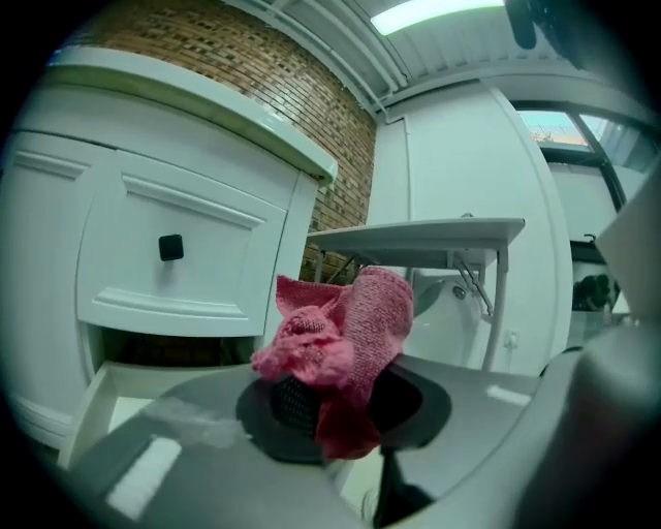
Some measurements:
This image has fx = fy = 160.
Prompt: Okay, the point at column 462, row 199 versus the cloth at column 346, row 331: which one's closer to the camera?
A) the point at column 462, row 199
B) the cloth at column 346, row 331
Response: B) the cloth at column 346, row 331

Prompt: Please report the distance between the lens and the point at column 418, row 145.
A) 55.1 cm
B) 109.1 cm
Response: B) 109.1 cm

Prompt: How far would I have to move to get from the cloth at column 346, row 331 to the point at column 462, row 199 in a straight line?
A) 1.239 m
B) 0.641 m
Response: A) 1.239 m

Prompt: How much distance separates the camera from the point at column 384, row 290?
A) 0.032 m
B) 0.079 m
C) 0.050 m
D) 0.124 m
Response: B) 0.079 m

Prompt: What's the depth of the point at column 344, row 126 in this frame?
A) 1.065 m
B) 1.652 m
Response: A) 1.065 m

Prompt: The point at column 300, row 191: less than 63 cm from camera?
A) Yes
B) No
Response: A) Yes

